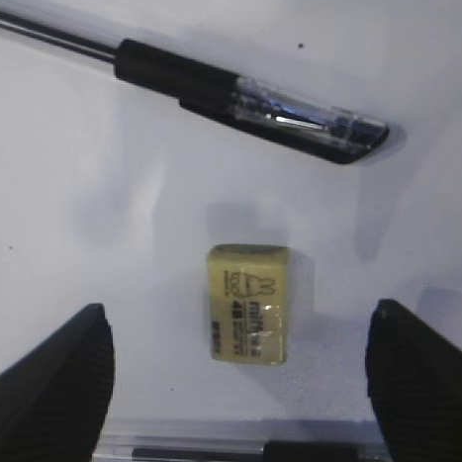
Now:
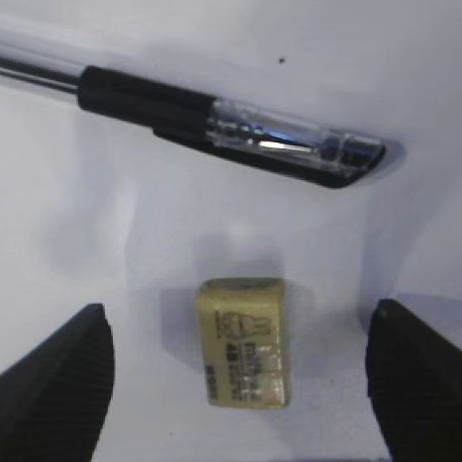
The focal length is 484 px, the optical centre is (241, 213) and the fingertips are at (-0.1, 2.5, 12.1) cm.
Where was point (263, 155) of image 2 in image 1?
[279, 130]
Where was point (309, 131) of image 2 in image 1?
[321, 110]
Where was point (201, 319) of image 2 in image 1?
[210, 277]
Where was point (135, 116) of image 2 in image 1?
[164, 87]
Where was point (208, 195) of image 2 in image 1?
[224, 165]
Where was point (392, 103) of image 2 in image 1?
[397, 90]
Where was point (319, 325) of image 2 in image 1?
[317, 292]
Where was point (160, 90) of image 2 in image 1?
[191, 65]
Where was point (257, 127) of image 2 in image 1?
[275, 103]
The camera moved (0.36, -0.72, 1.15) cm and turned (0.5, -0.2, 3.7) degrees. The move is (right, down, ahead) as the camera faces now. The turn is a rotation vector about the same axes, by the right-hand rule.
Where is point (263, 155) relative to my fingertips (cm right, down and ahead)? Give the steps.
In image 1: (279, 130)
Lens distortion: small
With the camera's turn undone = (279, 130) rotated by (-0.5, 0.2, -3.7) degrees = (275, 132)
Disparity in y = 132 − 155 = -23 px
Pixels from centre = 132 − 213 = -81 px
Depth = (focal length × move down − pixels from centre × move ahead) / disparity = (484 × (-0.72) − (-81) × 1.15) / (-23) = (-348.48 − (-93.15)) / (-23) = -255.33 / (-23) = 11.1 cm
Right of the camera = (x − centre x) × depth / focal length = (263 − 241) × 11.1 / 484 = 0.5 cm
Down from the camera = (y − centre y) × depth / focal length = (155 − 213) × 11.1 / 484 = -1.3 cm
Offset = (right, down, depth) − fingertips = (0.5, -1.3, 11.1) − (-0.1, 2.5, 12.1) = (0.6, -3.8, -1.0) cm
Between the fingers? no
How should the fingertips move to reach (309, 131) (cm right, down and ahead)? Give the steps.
In image 1: (321, 110)
Lens distortion: small
With the camera's turn undone = (321, 110) rotated by (-0.5, 0.2, -3.7) degrees = (316, 109)
Disparity in y = 109 − 131 = -22 px
Pixels from centre = 109 − 213 = -104 px
Depth = (focal length × move down − pixels from centre × move ahead) / disparity = (484 × (-0.72) − (-104) × 1.15) / (-22) = (-348.48 − (-119.6)) / (-22) = -228.88 / (-22) = 10.4 cm
Right of the camera = (x − centre x) × depth / focal length = (309 − 241) × 10.4 / 484 = 1.5 cm
Down from the camera = (y − centre y) × depth / focal length = (131 − 213) × 10.4 / 484 = -1.8 cm
Offset = (right, down, depth) − fingertips = (1.5, -1.8, 10.4) − (-0.1, 2.5, 12.1) = (1.6, -4.3, -1.7) cm
Between the fingers? no
